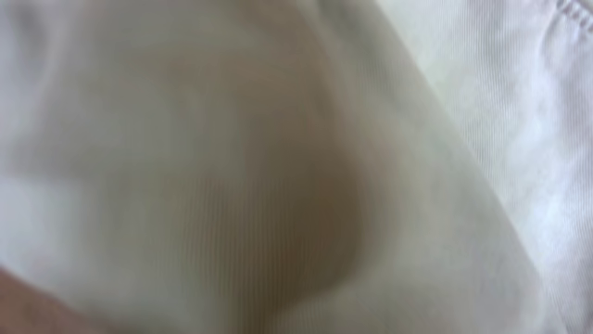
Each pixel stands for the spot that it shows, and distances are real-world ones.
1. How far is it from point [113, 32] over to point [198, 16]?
3.2 cm
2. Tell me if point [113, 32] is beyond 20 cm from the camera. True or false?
false
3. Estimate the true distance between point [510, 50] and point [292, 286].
11.7 cm
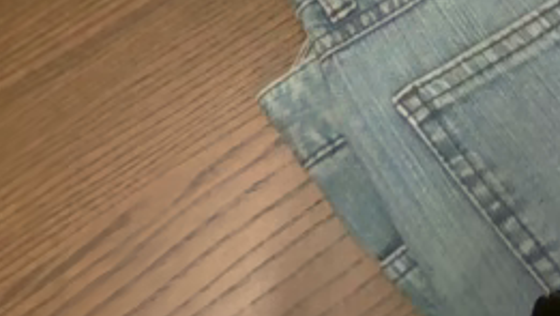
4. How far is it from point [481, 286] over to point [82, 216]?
18.2 cm
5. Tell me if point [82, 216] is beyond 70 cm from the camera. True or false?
false
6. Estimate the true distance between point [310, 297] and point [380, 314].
3.1 cm
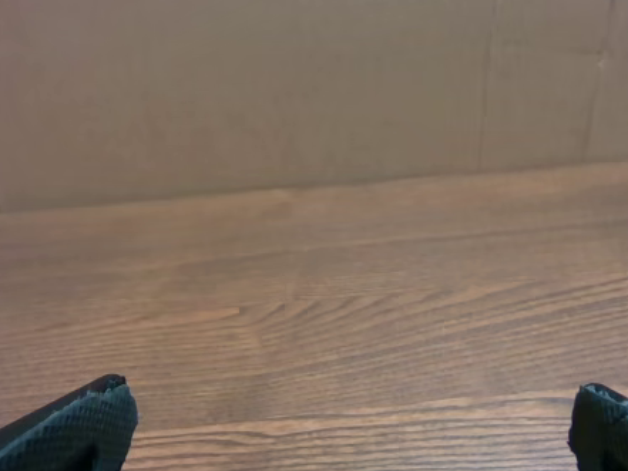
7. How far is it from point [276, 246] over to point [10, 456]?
42.3 cm
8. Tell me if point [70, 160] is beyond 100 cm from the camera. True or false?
false
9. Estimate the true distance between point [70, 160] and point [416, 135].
44.1 cm
